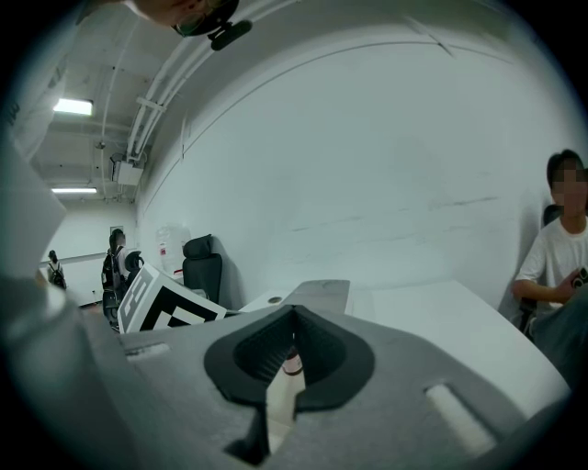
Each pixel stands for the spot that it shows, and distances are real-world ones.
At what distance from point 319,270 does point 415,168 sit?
622 mm

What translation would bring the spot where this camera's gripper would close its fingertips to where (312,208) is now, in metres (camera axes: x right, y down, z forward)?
(0.091, -0.178, 0.526)

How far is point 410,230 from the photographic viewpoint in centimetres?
46.7

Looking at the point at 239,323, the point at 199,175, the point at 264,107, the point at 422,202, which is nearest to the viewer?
the point at 239,323

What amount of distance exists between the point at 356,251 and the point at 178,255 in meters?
1.427

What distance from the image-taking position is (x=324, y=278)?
0.638 m

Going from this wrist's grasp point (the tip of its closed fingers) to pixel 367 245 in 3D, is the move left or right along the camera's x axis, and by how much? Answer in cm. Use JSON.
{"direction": "right", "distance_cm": 31.6}

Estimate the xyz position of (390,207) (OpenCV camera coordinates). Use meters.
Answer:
(0.390, -0.113, 0.493)

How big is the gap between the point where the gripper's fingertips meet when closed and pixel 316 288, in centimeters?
40.3

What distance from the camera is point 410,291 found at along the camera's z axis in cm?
43.3

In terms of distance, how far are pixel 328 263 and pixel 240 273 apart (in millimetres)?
587

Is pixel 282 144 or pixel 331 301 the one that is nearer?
pixel 331 301

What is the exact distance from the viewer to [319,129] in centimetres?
58.0

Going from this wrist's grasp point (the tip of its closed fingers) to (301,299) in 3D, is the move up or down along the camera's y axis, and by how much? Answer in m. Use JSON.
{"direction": "down", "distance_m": 0.149}

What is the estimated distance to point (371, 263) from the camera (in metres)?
0.544

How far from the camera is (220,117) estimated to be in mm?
872

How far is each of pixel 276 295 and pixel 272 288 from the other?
10.8 centimetres

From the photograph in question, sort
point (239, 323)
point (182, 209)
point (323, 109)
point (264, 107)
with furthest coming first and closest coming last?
point (182, 209)
point (264, 107)
point (323, 109)
point (239, 323)

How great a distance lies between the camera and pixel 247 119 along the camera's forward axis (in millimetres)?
754

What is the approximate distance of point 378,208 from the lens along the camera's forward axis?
0.515m

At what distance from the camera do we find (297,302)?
0.399m

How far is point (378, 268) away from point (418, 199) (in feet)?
1.084

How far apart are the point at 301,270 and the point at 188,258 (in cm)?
94.9

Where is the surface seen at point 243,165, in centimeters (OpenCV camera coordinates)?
(-32.5, -44.1, 78.8)

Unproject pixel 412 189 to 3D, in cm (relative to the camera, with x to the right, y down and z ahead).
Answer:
(47.4, -18.7, 44.8)

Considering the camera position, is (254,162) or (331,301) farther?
(254,162)

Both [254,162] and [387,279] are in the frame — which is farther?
[254,162]
